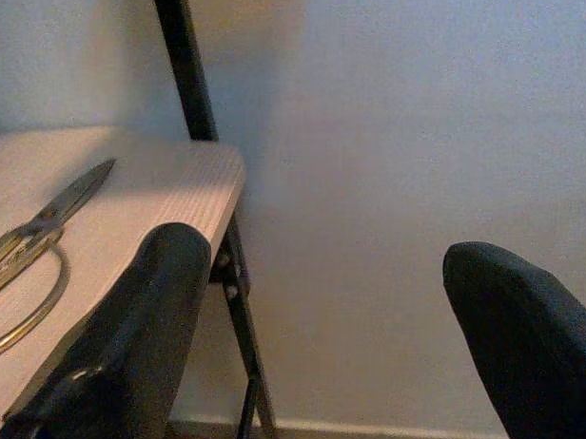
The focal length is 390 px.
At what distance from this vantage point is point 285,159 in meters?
0.390

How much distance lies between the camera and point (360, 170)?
0.390 metres

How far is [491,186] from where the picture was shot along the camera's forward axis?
385 mm

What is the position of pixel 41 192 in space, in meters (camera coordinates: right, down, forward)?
(-0.180, -0.019, 0.278)

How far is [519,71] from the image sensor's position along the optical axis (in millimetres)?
318

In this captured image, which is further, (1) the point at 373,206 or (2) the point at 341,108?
(1) the point at 373,206

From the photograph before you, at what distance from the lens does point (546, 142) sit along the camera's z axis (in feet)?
1.152

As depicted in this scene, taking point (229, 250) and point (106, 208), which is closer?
point (106, 208)

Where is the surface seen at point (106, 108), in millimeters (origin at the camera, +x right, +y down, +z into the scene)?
(-180, -107, 373)

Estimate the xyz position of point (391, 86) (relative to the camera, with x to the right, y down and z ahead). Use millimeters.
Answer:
(86, -116, 336)

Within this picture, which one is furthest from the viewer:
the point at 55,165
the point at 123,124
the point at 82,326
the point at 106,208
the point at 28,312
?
the point at 123,124

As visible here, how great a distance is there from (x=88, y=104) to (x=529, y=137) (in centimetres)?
41.7

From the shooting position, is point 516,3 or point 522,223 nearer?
point 516,3

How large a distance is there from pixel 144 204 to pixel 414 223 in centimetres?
28.2

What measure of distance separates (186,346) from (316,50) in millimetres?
296

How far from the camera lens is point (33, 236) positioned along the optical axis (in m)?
0.232

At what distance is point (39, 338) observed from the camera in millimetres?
177

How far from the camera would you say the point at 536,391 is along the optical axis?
66 mm

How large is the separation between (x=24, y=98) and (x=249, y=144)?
22.4 cm

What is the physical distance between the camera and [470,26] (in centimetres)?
30.2

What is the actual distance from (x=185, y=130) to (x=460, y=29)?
25.6cm

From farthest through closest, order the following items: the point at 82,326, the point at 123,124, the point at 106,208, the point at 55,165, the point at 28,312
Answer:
the point at 123,124, the point at 55,165, the point at 106,208, the point at 28,312, the point at 82,326

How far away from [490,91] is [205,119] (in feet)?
0.815
